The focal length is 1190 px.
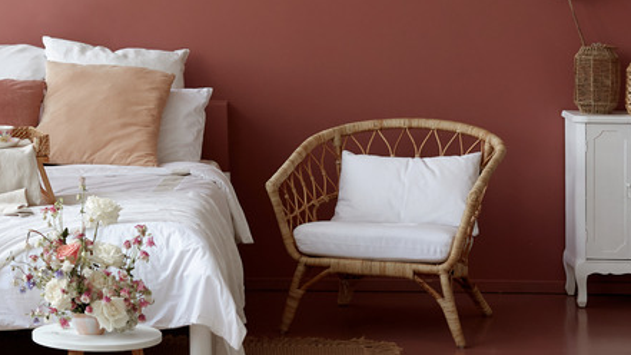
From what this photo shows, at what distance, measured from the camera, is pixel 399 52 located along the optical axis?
5.42 meters

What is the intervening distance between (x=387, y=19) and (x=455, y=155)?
2.26 ft

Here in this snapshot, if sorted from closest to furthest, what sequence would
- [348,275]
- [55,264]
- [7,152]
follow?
[55,264] < [7,152] < [348,275]

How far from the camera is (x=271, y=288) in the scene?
551 cm

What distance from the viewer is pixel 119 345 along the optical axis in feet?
10.4

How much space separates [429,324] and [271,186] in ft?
2.84

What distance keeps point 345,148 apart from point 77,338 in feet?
8.18

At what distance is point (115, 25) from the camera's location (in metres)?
5.40

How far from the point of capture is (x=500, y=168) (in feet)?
17.9

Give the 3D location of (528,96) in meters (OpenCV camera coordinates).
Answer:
(0.96, -0.37, 5.44)

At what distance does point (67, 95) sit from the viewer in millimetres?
4857

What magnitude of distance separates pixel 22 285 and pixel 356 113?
7.82ft

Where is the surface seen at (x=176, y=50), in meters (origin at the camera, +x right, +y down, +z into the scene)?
(-0.63, -0.58, 5.37)

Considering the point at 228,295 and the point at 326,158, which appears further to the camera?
the point at 326,158

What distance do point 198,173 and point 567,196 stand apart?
174 centimetres

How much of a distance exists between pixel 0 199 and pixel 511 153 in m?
2.54

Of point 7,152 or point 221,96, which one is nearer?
point 7,152

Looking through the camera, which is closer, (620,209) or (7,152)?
(7,152)

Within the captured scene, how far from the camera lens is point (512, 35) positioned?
17.8ft

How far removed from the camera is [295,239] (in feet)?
15.2

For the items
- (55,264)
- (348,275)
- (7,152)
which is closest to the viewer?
(55,264)

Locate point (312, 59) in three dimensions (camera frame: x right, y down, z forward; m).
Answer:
(-0.01, -0.54, 5.43)

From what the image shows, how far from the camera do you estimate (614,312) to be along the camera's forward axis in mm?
5115
